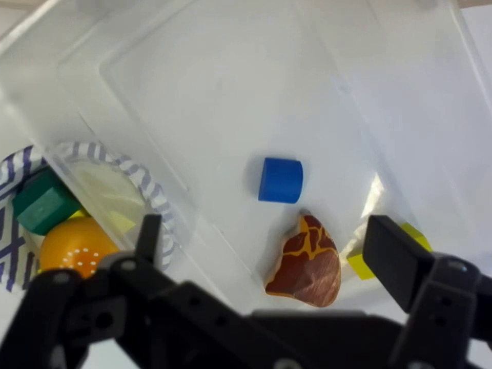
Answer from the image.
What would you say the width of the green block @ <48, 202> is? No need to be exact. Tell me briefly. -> The green block @ <48, 202> has a width of 4 centimeters.
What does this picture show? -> A black gripper is over a clear plastic bin with a blue block, a brown wedge-shaped item and a yellow block in view, beside a striped round container holding an orange object and a green block.
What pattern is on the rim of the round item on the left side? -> It has blue and white stripes.
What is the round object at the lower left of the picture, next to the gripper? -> It is an orange, round object that looks like a toy fruit.
